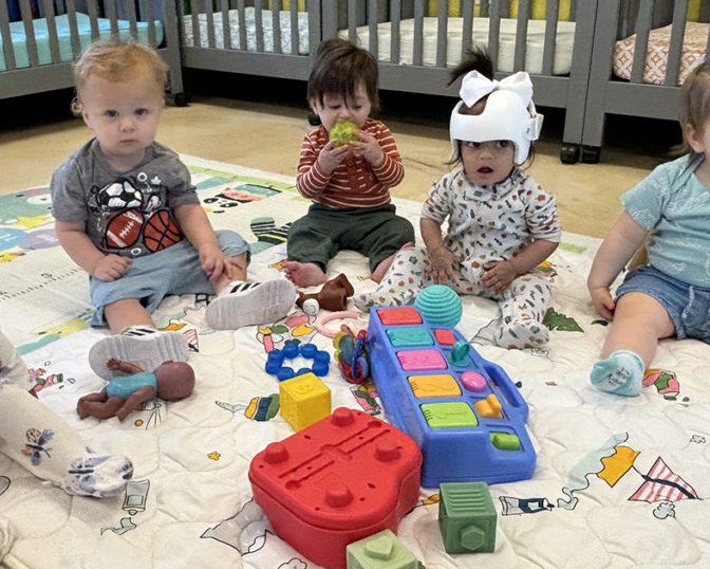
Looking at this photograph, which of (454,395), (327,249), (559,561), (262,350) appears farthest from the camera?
(327,249)

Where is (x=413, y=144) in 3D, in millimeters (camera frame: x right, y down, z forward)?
(211, -508, 2816)

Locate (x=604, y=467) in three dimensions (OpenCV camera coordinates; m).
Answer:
(0.33, 0.24, 1.06)

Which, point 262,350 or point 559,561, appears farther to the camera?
point 262,350

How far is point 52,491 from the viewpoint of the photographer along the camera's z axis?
1001 mm

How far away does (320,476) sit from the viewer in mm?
915

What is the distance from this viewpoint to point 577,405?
1192mm

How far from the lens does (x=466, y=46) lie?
2.65 meters

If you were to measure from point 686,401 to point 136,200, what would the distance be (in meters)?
1.04

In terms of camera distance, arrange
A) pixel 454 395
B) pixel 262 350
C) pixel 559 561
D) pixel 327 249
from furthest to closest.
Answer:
pixel 327 249
pixel 262 350
pixel 454 395
pixel 559 561

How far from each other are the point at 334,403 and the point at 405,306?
0.22m

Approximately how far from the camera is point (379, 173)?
1.72m

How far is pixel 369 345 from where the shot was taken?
1.26 meters

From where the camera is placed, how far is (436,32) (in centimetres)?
283

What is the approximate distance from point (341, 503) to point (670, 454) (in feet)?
1.62

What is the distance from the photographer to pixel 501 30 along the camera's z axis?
2939mm

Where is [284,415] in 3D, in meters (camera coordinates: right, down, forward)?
(-0.10, 0.19, 1.14)

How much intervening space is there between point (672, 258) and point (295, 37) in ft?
6.94

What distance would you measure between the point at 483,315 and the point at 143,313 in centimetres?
63

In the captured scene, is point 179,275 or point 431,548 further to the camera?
point 179,275

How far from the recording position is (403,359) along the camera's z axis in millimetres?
1144

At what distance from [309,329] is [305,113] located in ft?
6.99

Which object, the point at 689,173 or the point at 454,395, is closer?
the point at 454,395
